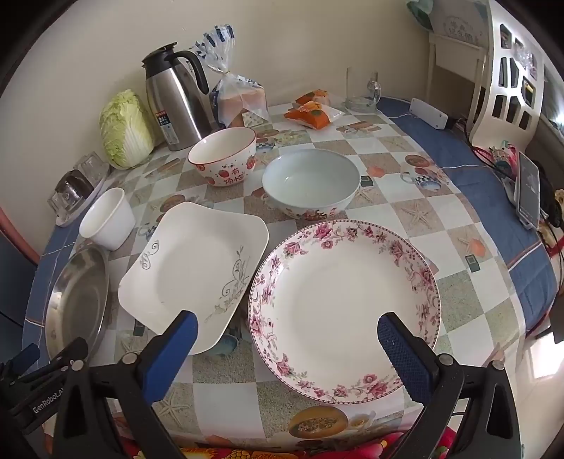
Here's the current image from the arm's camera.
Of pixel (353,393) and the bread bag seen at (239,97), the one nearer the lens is pixel (353,393).
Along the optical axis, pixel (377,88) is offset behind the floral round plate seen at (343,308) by 16.2 cm.
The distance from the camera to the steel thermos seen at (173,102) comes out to 35.9 cm.
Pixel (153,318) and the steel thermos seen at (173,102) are 45.2 cm apart.
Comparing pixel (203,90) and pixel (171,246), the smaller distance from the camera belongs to pixel (171,246).
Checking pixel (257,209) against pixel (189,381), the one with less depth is pixel (189,381).
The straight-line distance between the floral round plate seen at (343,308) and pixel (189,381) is 17.7 cm.
